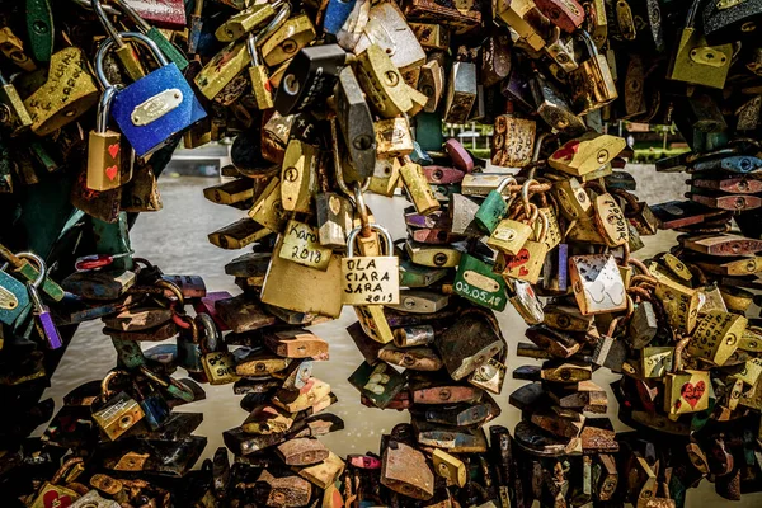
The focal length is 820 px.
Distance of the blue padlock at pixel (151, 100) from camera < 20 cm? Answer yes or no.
No
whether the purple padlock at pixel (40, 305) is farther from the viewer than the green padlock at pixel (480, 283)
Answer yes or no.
No
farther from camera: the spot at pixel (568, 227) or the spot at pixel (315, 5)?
spot at pixel (568, 227)
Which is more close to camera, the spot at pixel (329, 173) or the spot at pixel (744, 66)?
spot at pixel (329, 173)
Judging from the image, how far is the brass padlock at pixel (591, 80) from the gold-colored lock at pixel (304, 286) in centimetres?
23.2
